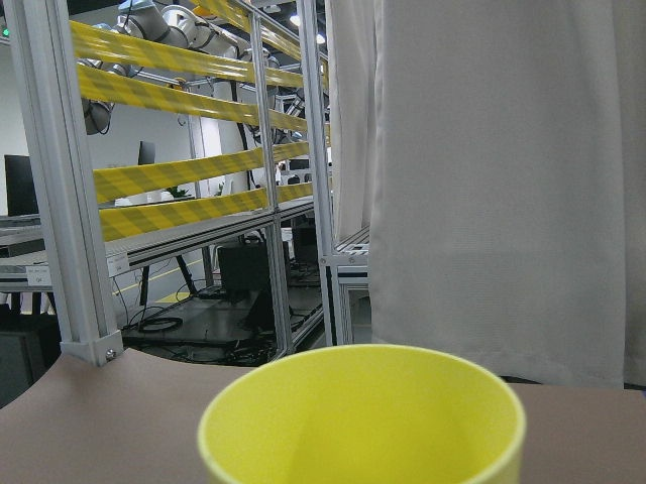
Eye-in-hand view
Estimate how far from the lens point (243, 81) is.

approx. 204.7 centimeters

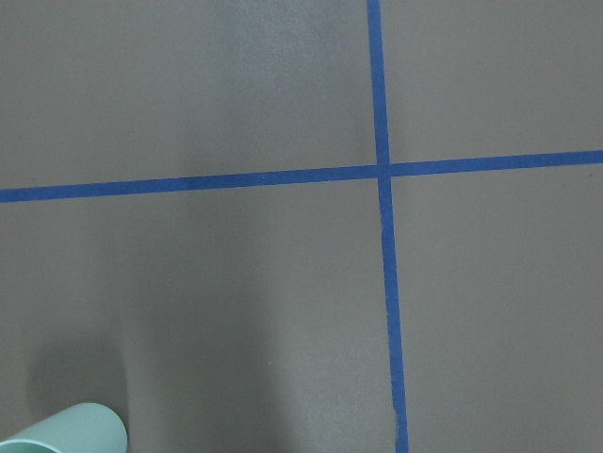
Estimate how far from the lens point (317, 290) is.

approx. 33.1 centimeters

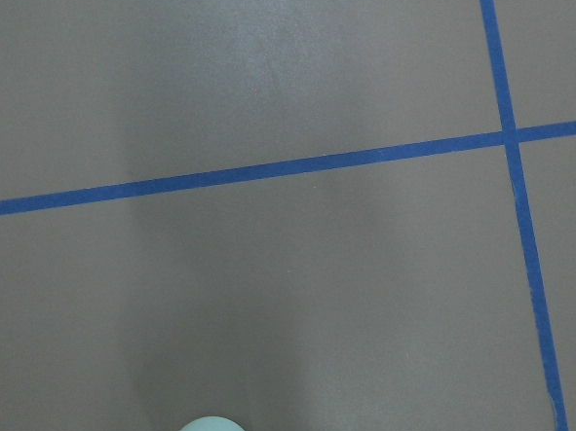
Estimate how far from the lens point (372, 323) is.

approx. 30.6 centimeters

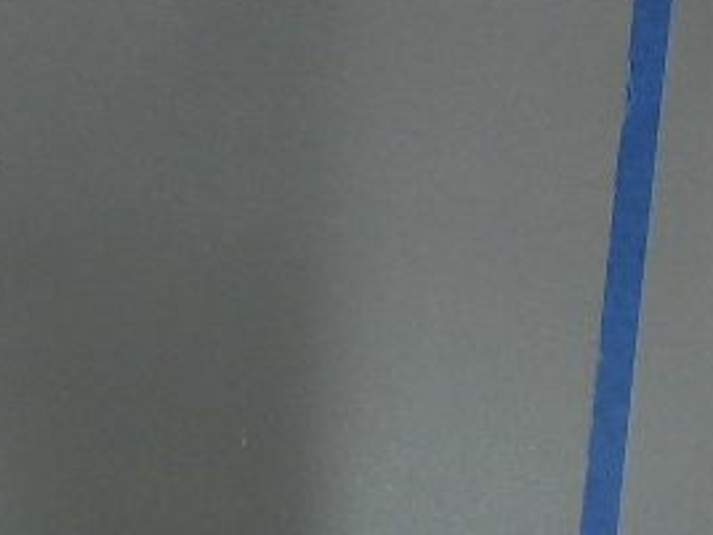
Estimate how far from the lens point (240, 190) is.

approx. 32.5 centimeters

